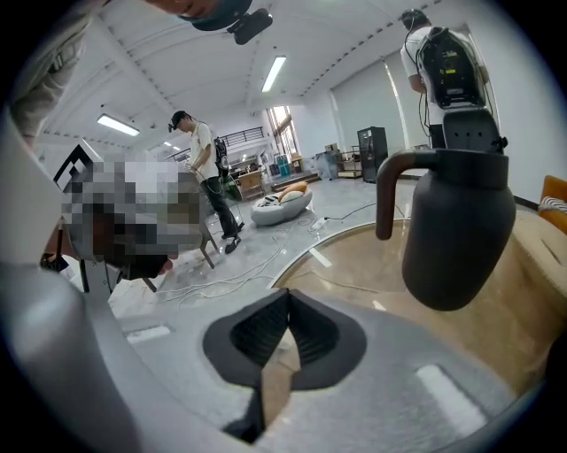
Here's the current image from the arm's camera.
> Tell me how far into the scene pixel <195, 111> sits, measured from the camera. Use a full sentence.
The depth at pixel <195, 111> is 2.5 metres.
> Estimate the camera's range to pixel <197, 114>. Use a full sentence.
Pixel <197, 114> appears at a camera distance of 2.7 metres.
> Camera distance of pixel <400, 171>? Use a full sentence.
Pixel <400, 171> lies at roughly 0.1 metres from the camera.
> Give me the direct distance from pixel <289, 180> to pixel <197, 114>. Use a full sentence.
distance from pixel <289, 180> to pixel <197, 114> is roughly 3.4 metres
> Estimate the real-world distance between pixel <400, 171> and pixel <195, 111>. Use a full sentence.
The distance of pixel <400, 171> from pixel <195, 111> is about 4.6 metres.
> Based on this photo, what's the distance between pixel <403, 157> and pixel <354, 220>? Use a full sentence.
As the crow flies, pixel <403, 157> to pixel <354, 220> is 1.3 metres.
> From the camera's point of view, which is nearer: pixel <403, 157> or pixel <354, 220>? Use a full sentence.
The nearer to the camera, of pixel <403, 157> and pixel <354, 220>, is pixel <403, 157>.
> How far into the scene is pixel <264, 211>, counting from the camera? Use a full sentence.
The distance between the lens and pixel <264, 211> is 1.7 metres.
